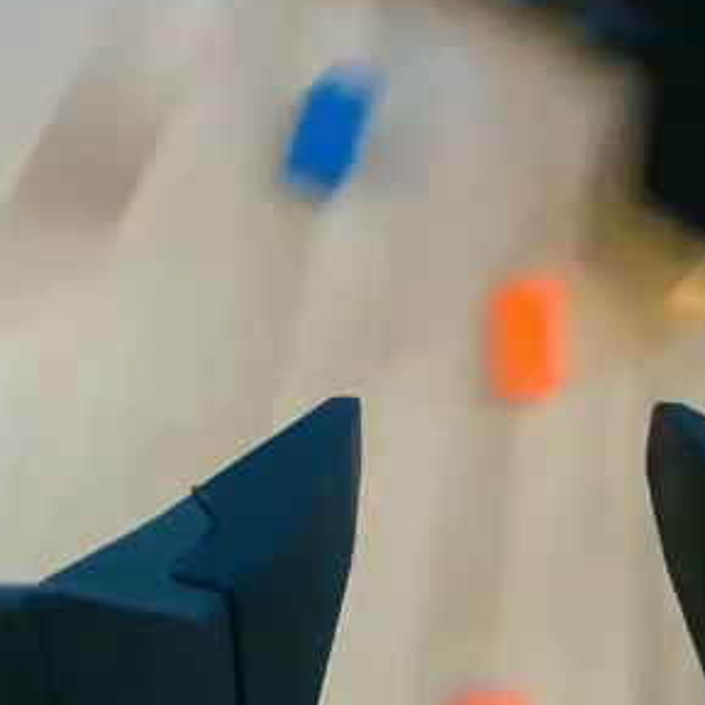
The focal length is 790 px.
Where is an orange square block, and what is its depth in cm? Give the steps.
Position in the image: (530, 350)
Opposite edges: (527, 276), (532, 398)
Size in the image = √((532 - 527)² + (398 - 276)²) = 122 px
Physical size ≈ 7.4 cm
Depth = focal length · physical size / size in the image = 790 · 7.4 / 122 = 47.9 cm
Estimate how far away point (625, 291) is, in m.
0.552
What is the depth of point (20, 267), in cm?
33.9
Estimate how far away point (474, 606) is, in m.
0.402
